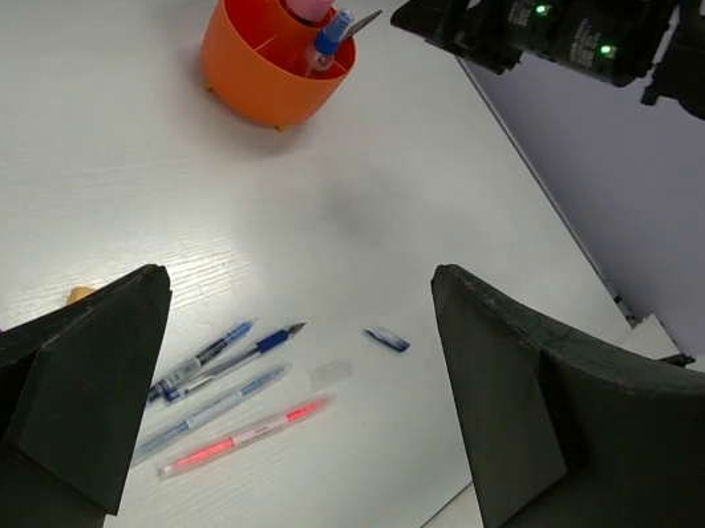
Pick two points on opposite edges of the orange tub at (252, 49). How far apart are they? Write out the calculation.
True size ≈ 13.7 cm
Edge pixels: (218, 4), (321, 105)
Size in the image = √((321 - 218)² + (105 - 4)²) = 144 px
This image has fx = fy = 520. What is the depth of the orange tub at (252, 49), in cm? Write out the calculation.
Depth = focal length · true size / size in the image = 520 · 13.7 / 144 = 49.5 cm
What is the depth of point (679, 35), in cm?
31.0
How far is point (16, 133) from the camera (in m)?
0.422
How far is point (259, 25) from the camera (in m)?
0.517
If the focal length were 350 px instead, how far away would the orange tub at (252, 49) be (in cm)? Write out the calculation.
Depth = focal length · true size / size in the image = 350 · 13.7 / 144 = 33.3 cm
